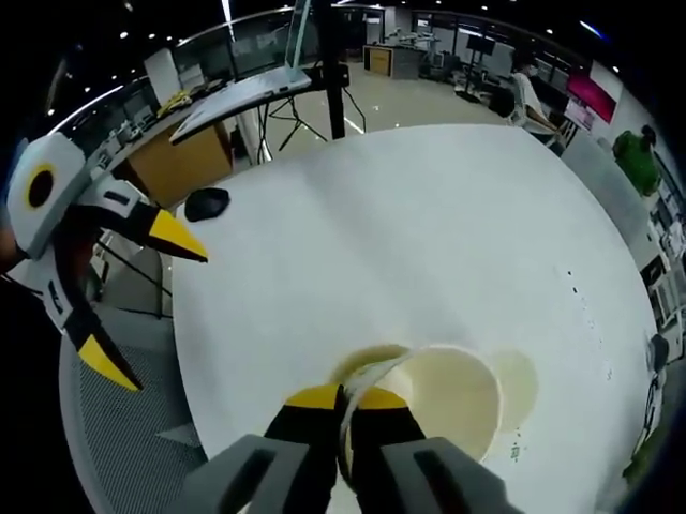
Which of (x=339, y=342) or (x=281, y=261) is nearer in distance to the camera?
(x=339, y=342)

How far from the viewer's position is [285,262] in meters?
0.280

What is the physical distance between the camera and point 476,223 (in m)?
0.300

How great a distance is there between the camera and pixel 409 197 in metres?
0.327

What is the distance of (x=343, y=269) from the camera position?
0.889 ft

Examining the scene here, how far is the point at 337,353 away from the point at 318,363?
0.022 meters

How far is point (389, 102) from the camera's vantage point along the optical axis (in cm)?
214.7

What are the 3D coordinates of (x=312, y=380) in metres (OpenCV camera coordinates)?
(-0.033, 0.109, 0.211)

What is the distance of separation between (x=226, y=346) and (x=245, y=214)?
207 mm

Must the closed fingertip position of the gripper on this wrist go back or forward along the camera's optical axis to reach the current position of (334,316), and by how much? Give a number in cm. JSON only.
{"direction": "forward", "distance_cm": 11.6}

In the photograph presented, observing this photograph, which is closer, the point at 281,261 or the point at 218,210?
the point at 281,261

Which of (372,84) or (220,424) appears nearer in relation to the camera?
(220,424)

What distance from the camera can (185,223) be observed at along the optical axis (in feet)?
1.103

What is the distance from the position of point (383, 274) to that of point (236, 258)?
7.84 inches

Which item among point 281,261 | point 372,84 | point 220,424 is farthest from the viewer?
point 372,84

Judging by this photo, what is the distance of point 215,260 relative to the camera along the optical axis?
28.9cm

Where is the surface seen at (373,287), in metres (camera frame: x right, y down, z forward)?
(0.034, 0.015, 0.258)

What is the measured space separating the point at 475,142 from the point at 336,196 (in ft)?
1.384

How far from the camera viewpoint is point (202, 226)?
1.072 feet

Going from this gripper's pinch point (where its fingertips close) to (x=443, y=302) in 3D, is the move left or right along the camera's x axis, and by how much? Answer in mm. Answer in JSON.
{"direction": "right", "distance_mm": 104}

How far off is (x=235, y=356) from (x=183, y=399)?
12.2 centimetres

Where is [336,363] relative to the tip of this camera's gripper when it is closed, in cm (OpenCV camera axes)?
(-2.0, 3.6, 9.2)

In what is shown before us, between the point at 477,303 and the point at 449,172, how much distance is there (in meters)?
0.260

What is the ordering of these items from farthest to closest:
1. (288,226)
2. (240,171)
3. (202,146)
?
(240,171), (202,146), (288,226)

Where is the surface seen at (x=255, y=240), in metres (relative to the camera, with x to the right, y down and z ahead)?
(-0.126, -0.049, 0.301)

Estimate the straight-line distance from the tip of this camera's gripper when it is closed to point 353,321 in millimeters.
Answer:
112

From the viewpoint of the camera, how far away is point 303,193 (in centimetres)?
34.2
